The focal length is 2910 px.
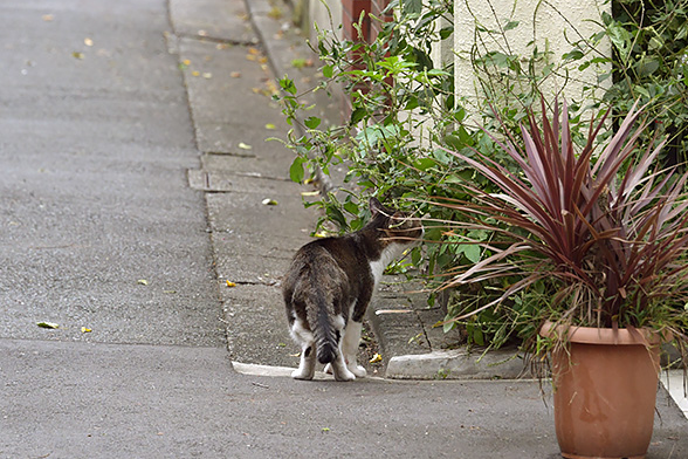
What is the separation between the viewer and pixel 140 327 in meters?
13.4

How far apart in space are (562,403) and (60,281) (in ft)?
17.7

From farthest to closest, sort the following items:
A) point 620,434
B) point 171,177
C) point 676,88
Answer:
point 171,177 > point 676,88 > point 620,434

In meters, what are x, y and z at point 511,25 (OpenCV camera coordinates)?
(0.69, -0.83, 11.90)

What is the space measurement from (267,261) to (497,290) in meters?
4.30

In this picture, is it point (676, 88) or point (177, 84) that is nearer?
point (676, 88)

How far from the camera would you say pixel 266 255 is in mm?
16094

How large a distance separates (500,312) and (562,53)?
1.12 m

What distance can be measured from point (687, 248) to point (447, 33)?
11.8 ft

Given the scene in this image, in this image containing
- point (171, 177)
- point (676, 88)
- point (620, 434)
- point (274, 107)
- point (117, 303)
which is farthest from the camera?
point (274, 107)

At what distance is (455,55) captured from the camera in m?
12.6

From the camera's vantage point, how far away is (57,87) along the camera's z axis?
2393 cm

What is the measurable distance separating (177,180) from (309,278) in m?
7.43

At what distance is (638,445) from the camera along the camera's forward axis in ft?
31.6

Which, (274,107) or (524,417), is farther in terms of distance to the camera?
(274,107)

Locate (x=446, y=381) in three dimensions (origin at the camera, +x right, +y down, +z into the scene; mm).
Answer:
(425, 629, 12114)

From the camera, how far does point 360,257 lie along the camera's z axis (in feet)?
40.6

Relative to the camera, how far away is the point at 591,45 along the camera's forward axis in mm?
11919

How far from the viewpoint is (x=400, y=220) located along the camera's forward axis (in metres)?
12.3

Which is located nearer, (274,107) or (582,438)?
(582,438)

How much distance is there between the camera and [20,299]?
1396 cm

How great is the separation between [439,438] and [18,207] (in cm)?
736

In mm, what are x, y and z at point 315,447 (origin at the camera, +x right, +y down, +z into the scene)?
(-99, 757, 10114)
